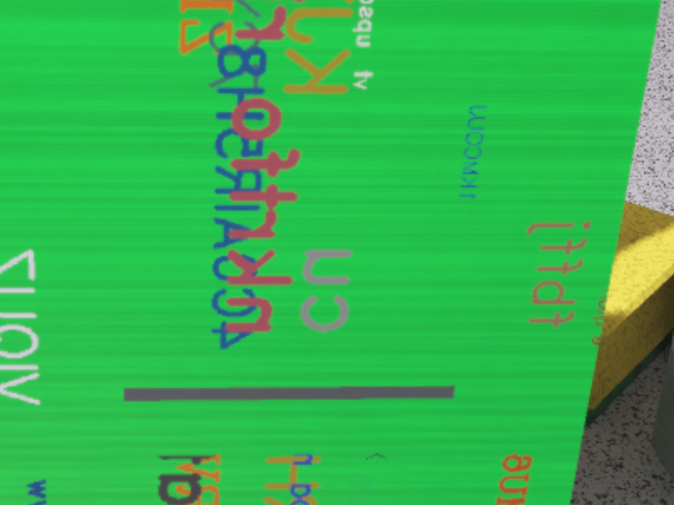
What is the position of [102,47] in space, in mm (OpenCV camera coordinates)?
(-47, -41, 264)

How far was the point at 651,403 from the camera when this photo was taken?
0.507 meters

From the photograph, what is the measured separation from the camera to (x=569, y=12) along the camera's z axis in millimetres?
272

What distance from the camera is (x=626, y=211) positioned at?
554 mm

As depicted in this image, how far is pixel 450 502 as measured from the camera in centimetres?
33.0

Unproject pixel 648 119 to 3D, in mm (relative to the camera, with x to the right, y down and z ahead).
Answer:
(172, -74, 751)

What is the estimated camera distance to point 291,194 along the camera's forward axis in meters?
0.284

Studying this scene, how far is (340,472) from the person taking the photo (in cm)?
32.2

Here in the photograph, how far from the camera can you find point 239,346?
302 mm

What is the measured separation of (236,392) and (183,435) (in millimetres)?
17

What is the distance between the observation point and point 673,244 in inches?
20.91

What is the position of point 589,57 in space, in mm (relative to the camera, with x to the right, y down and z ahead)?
(52, -40, 277)

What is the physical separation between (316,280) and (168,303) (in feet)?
0.109

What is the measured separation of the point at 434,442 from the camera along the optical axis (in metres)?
0.321
